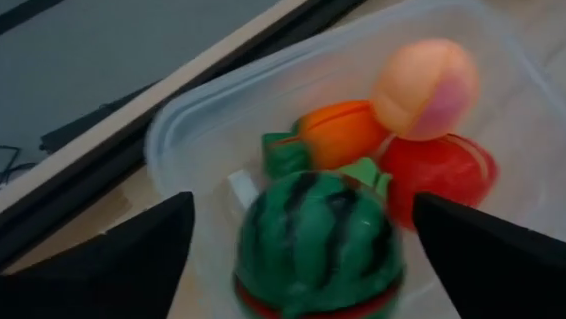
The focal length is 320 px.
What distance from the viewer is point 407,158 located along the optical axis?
17.3 cm

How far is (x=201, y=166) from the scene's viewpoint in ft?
0.68

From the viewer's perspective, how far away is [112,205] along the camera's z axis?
19.1 cm

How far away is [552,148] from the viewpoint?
239 mm

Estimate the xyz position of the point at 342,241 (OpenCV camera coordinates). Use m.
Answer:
(0.017, 0.024, 0.095)

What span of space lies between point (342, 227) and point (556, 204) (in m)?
0.22

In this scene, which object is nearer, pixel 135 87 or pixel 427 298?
pixel 427 298

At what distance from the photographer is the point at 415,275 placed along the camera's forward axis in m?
0.20

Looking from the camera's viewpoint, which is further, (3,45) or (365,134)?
(3,45)

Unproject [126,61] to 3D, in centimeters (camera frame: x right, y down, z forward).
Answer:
(-54.9, -34.3, 111.4)

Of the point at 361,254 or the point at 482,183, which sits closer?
the point at 361,254

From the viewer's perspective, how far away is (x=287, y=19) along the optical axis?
0.726ft

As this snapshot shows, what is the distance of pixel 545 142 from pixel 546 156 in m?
0.01

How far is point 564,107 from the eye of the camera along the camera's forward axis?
250mm

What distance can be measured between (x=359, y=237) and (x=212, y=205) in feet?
0.40

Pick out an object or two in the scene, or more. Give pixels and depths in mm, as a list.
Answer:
- orange carrot (340, 134): 176 mm

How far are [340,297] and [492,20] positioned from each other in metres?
0.28

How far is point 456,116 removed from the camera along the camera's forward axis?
156 mm
